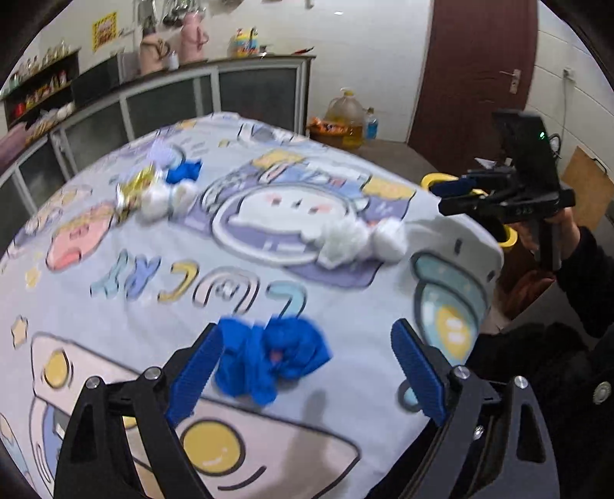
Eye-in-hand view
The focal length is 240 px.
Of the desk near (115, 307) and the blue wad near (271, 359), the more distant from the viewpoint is the desk.
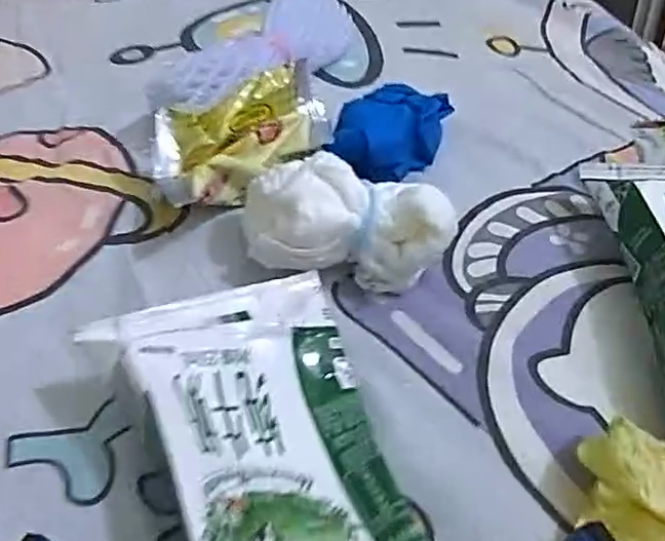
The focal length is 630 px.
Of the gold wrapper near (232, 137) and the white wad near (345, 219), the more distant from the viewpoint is the gold wrapper.
